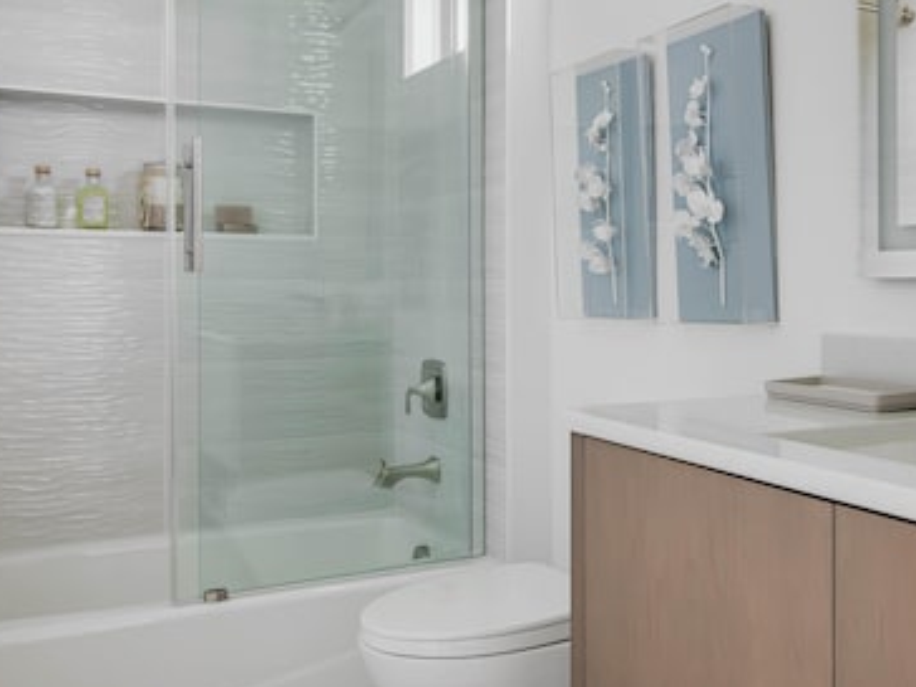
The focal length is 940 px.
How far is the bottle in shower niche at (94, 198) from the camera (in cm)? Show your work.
Endpoints: (92, 167), (91, 230)
True size ≈ 18.6 cm
Size in pixels = √((92 − 91)² + (230 − 167)²) = 63 px
Depth = focal length × true size / size in pixels = 940 × 18.6 / 63 = 277.5 cm
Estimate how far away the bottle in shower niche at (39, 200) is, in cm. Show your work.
Endpoints: (41, 163), (41, 228)
True size ≈ 18.8 cm
Size in pixels = 228 − 163 = 65 px
Depth = focal length × true size / size in pixels = 940 × 18.8 / 65 = 271.9 cm
